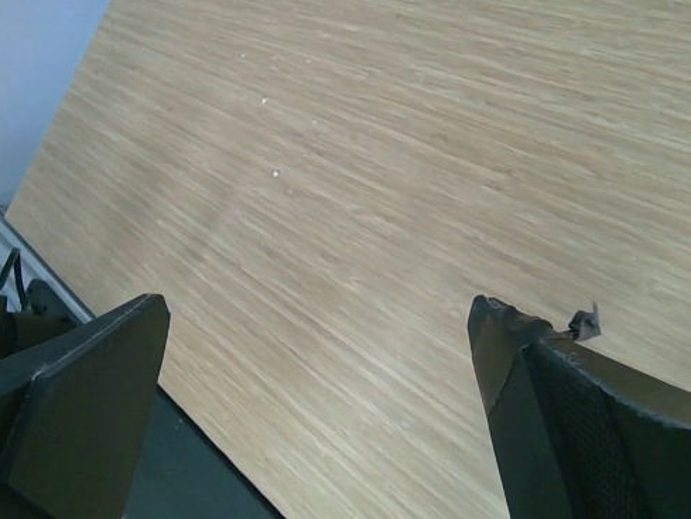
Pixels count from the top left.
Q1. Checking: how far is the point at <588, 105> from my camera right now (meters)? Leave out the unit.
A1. 0.345

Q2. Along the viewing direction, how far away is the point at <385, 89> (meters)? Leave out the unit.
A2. 0.427

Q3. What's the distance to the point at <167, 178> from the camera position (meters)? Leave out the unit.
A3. 0.537

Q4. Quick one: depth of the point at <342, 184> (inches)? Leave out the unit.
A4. 16.9

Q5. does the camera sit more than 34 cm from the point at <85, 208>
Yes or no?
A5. yes

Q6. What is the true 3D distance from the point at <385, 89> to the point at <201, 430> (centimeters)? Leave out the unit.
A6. 30.9

